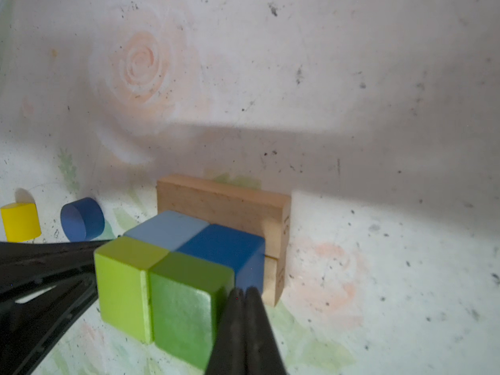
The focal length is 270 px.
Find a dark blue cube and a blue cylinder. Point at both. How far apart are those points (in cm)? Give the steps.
Dark blue cube: at (224, 249), depth ≈ 11.6 cm
Blue cylinder: at (82, 225), depth ≈ 19.0 cm
Gap in the image plane ≈ 10.6 cm
Depth gap = 19.0 - 11.6 = 7.4 cm
Distance = sqrt(gap in the image plane^2 + depth gap^2) = sqrt(10.6^2 + 7.4^2) = 12.9 cm
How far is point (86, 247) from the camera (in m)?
0.125
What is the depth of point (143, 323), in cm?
10.3
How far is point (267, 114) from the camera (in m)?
0.131
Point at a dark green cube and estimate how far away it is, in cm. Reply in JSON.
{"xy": [188, 294], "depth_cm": 9.2}
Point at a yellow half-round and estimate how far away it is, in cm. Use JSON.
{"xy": [19, 222], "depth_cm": 23.8}
